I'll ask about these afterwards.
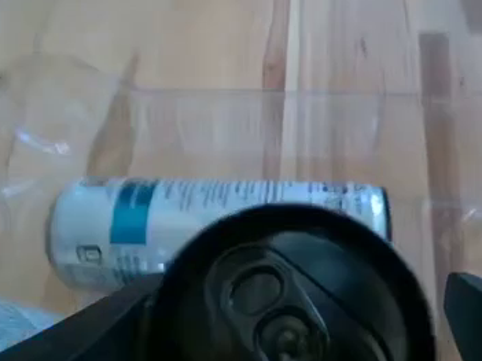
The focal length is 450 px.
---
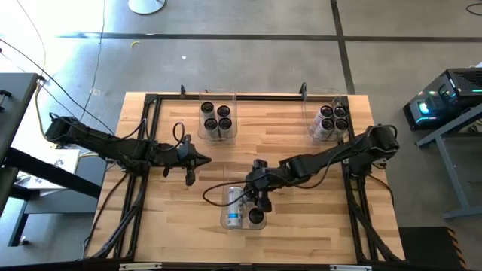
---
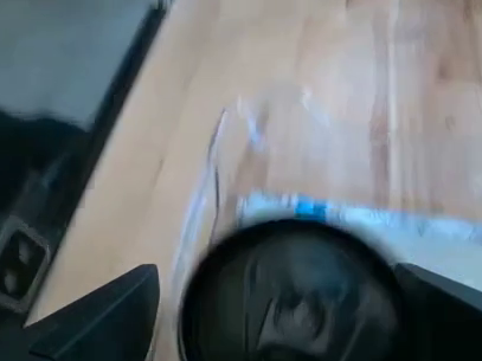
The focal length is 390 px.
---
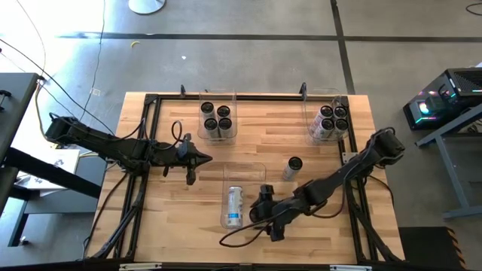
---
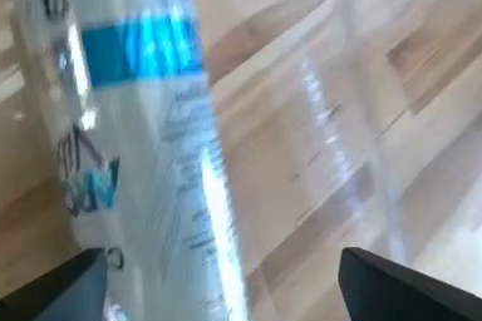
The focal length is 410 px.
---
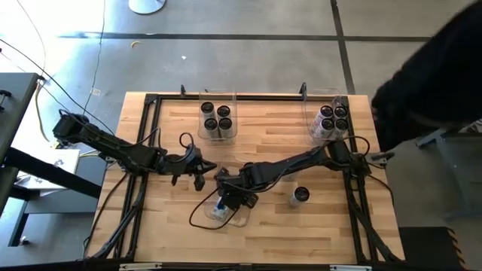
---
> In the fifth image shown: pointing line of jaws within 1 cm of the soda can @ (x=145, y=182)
no
